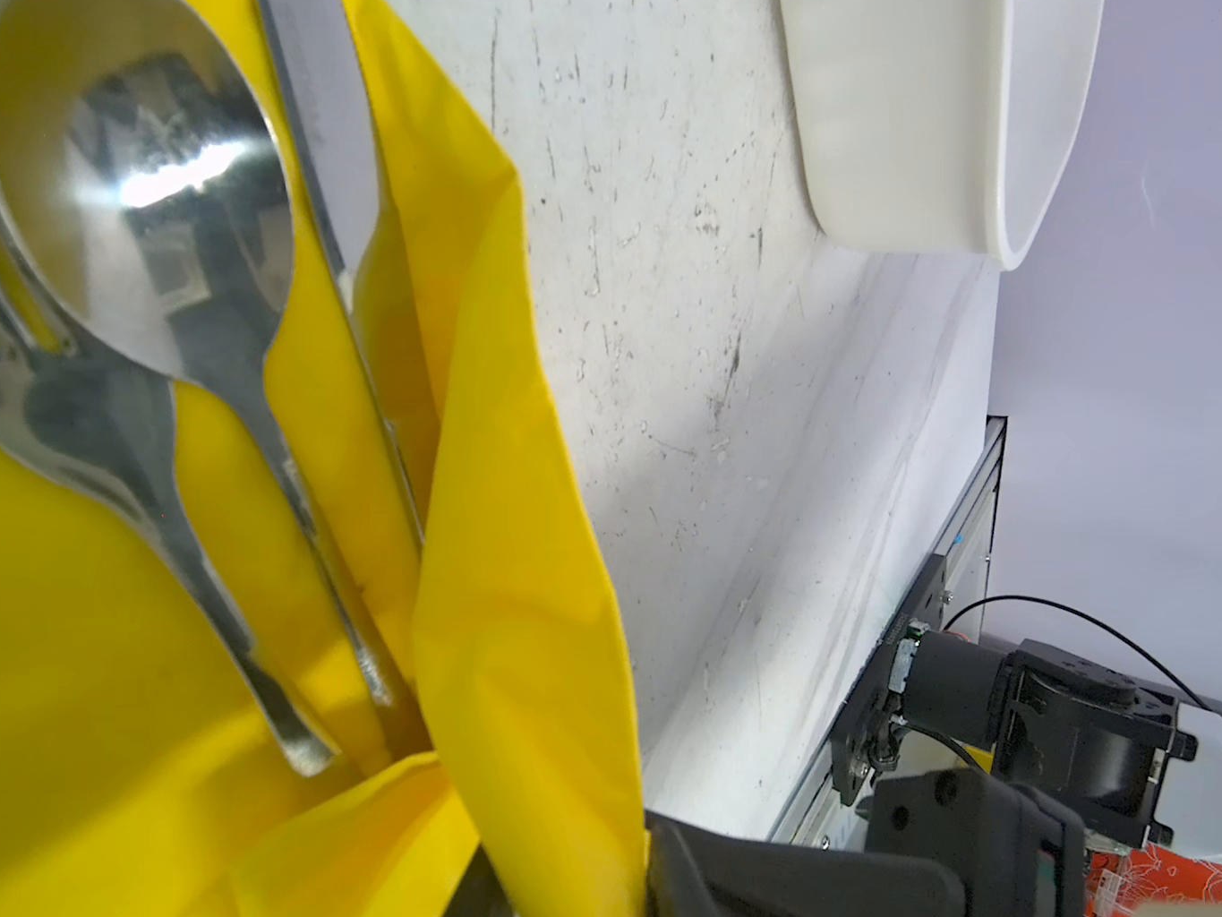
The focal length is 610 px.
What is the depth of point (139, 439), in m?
0.09
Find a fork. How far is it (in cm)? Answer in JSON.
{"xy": [68, 407], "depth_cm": 8.2}
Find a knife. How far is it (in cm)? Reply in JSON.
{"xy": [319, 71], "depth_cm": 9.8}
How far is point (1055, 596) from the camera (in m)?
0.69
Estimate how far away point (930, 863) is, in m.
0.12
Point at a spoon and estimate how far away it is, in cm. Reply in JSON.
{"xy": [128, 157], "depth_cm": 7.6}
